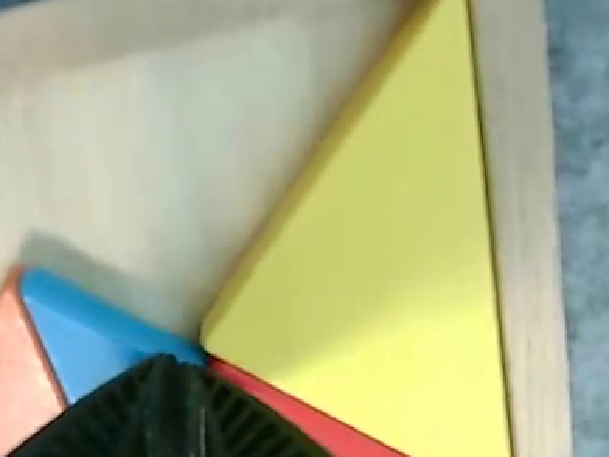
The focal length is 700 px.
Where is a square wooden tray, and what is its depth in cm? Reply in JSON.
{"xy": [176, 20], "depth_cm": 9.9}
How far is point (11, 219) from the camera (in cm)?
11.7
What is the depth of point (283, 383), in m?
0.12
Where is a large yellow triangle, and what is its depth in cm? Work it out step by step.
Pixel: (393, 280)
Endpoints: (242, 264), (491, 240)
Span in pixels = sqrt((491 - 242)**2 + (264 - 240)**2) = 250 px
Actual span ~ 4.0 cm
Depth = focal length * actual span / span in pixels = 700 * 4.0 / 250 = 11.2 cm
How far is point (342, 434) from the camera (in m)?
0.12
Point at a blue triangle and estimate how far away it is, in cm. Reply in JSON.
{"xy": [90, 342], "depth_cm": 11.7}
